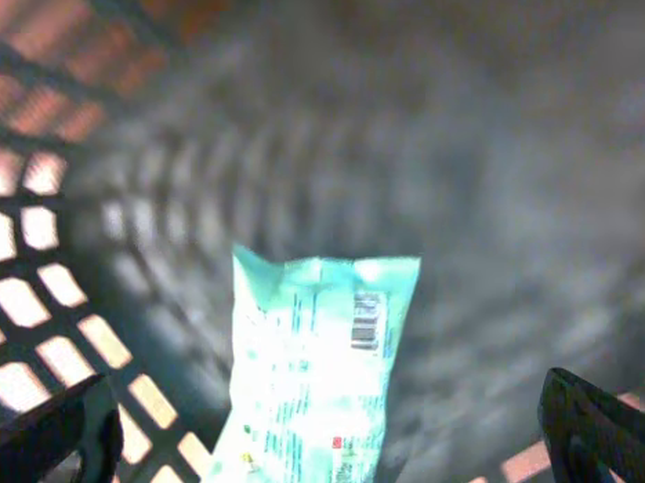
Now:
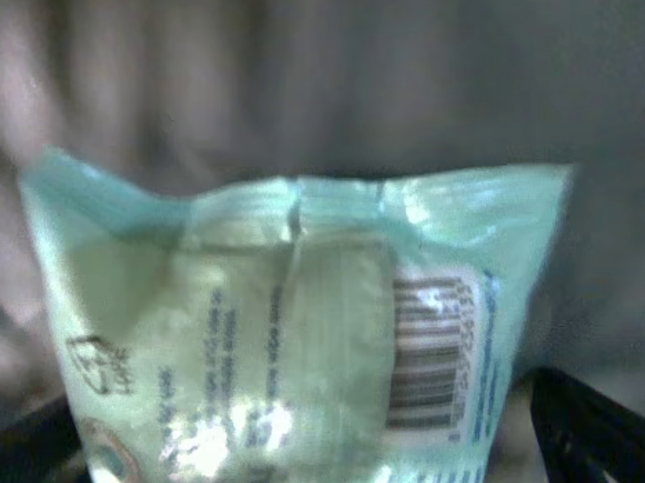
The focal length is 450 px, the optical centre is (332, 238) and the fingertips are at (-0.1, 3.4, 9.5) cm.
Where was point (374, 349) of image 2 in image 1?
[346, 318]
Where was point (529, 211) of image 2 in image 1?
[406, 274]
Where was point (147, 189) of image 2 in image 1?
[267, 260]
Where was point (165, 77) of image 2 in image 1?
[268, 219]
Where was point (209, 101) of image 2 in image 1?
[285, 227]
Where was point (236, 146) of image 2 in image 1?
[296, 244]
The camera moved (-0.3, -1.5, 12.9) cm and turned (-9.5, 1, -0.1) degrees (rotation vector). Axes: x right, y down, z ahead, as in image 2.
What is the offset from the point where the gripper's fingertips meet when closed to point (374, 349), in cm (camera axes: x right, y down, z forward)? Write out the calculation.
Match in image 1: (346, 318)
Lens distortion: small
Corrected for the turn = (346, 318) rotated by (9.5, -1, 0.1) degrees = (338, 243)
Parallax in y = 243 − 349 = -106 px
Pixels from centre = 243 − 238 = 5 px
Depth = (focal length × move down − pixels from centre × move ahead) / parallax = (450 × (-1.5) − 5 × 12.9) / (-106) = (-675 − 64.5) / (-106) = -739.5 / (-106) = 7.0 cm
Right of the camera = (x − centre x) × depth / focal length = (374 − 332) × 7.0 / 450 = 0.7 cm
Down from the camera = (y − centre y) × depth / focal length = (349 − 238) × 7.0 / 450 = 1.7 cm
From the fingertips = (right, down, depth) − fingertips = (0.7, 1.7, 7.0) − (-0.1, 3.4, 9.5) = (0.8, -1.7, -2.5) cm
Between the fingers? no
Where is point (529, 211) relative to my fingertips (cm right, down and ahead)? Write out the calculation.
Match in image 1: (406, 274)
Lens distortion: small
Corrected for the turn = (406, 274) rotated by (9.5, -1, 0.1) degrees = (398, 199)
Parallax in x = 398 − 529 = -131 px
Pixels from centre = 398 − 332 = 66 px
Depth = (focal length × move right − pixels from centre × move ahead) / parallax = (450 × (-0.3) − 66 × 12.9) / (-131) = (-135 − 851.4) / (-131) = -986.4 / (-131) = 7.5 cm
Right of the camera = (x − centre x) × depth / focal length = (529 − 332) × 7.5 / 450 = 3.3 cm
Down from the camera = (y − centre y) × depth / focal length = (211 − 238) × 7.5 / 450 = -0.5 cm
From the fingertips = (right, down, depth) − fingertips = (3.3, -0.5, 7.5) − (-0.1, 3.4, 9.5) = (3.4, -3.9, -2.0) cm
Between the fingers? no
